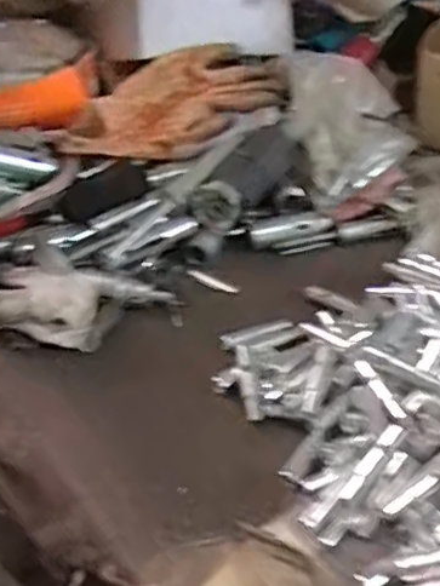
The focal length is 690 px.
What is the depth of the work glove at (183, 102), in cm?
61.3
